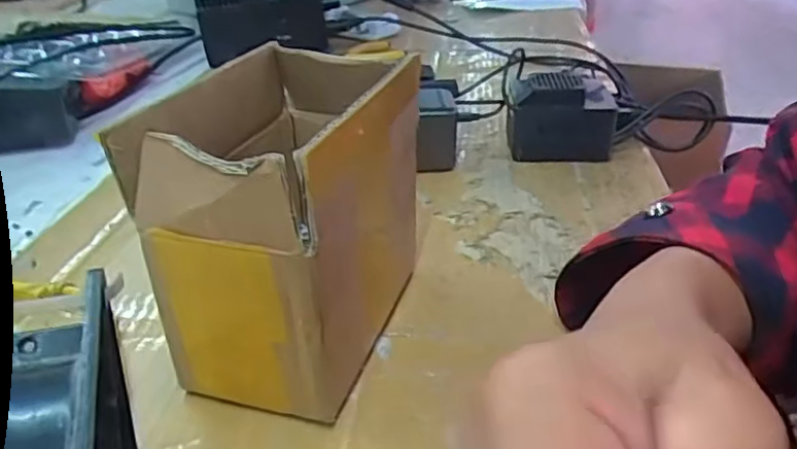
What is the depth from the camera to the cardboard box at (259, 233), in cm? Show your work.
Edges: (273, 43), (273, 412)
Physical size parallel to the image plane ≈ 17.2 cm
Apparent size = 412 - 43 = 369 px
Focal length ≈ 650 px
Depth = focal length · physical size / apparent size = 650 · 17.2 / 369 = 30.3 cm
